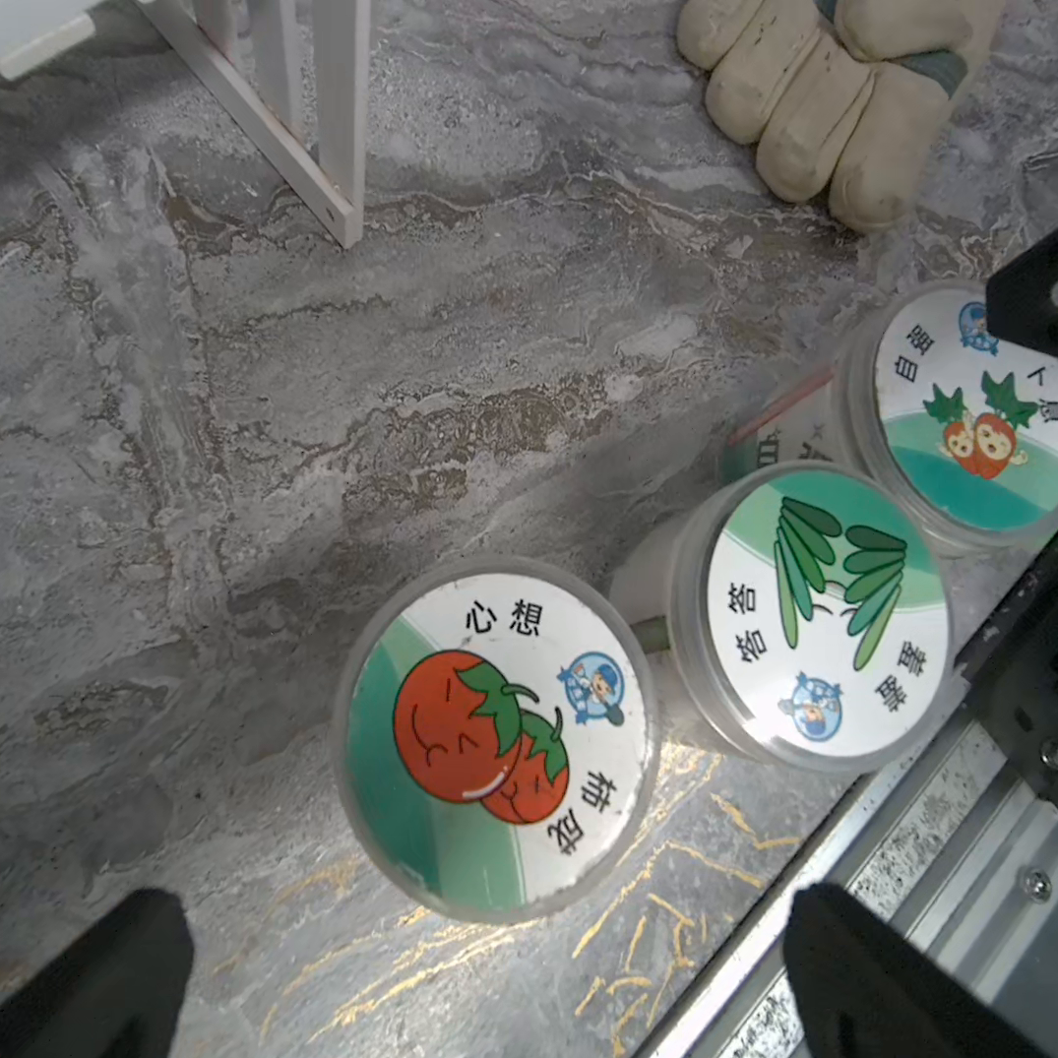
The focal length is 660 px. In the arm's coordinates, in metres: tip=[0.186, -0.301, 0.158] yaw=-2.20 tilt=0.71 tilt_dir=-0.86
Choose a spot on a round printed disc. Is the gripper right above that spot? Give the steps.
Round printed disc: pixel (499, 735)
Where the gripper would land: (438, 846)
Error right in the picture ≈ 0.014 m
Error up in the picture ≈ 0.023 m
Picture right, in the arm's axes = (cos(yaw), sin(yaw)) = (cos(-2.20), sin(-2.20)) = (-0.589, -0.808)
Picture up, in the arm's axes = (-sin(yaw), cos(yaw)) = (0.808, -0.589)
Move = error right · picture right + error up · picture up = 0.014 · (-0.589, -0.808) + 0.023 · (0.808, -0.589) = (0.010, -0.025) m
Goal = tip + move = (0.186, -0.301) + (0.010, -0.025) = (0.196, -0.326) m
Length of the move = √(0.010² + (-0.025)²) = 0.027 m
Lined up (within 0.02 m)? 0.027 ≥ 0.02, so no
